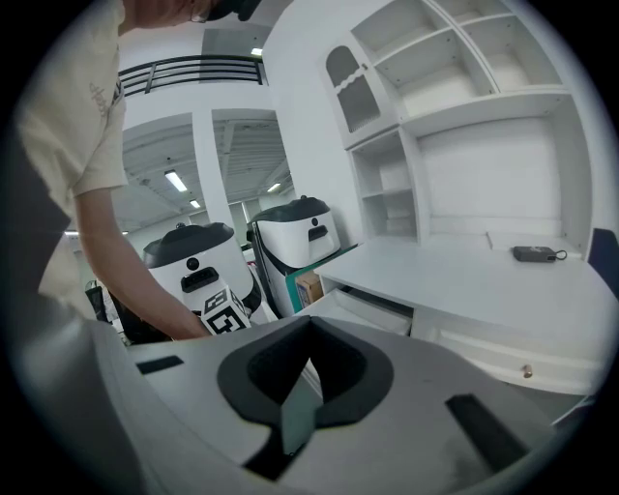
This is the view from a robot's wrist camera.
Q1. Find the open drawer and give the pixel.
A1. (353,310)

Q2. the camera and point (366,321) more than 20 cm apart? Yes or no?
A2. yes

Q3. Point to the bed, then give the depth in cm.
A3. I don't see a bed.

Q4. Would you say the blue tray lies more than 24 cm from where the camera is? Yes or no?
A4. I don't see the blue tray anywhere in the frame.

